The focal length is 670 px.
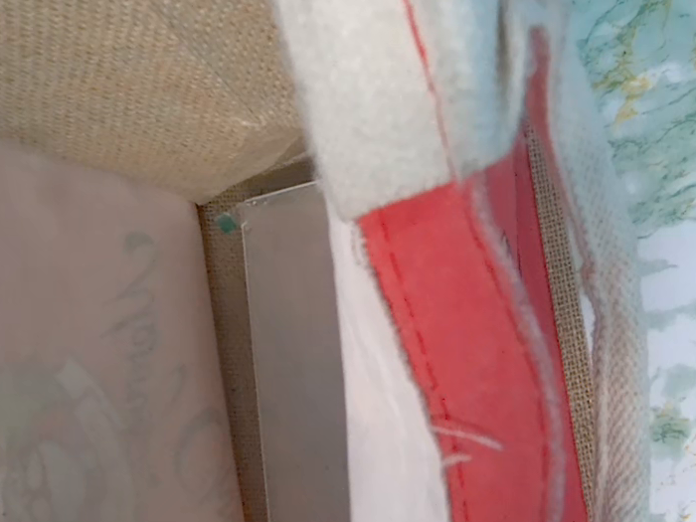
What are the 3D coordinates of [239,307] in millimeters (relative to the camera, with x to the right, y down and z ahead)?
(-47, 21, 321)

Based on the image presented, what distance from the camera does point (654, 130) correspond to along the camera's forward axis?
27.4 cm

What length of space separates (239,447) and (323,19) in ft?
0.86

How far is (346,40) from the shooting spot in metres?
0.08

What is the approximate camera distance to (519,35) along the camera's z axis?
80mm

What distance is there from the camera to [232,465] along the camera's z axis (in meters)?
0.31

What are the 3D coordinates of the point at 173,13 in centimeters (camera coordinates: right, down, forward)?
(-3.8, -5.3, 16.7)

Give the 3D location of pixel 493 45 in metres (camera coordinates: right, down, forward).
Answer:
(0.018, -0.023, 0.078)

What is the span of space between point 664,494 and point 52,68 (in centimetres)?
25.3

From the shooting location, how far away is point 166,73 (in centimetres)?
19.8

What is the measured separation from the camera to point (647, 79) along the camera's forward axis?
27.8 centimetres

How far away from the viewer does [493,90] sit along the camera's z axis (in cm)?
7.8

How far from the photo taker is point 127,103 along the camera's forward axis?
21.2 cm

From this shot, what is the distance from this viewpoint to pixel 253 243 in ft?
1.04
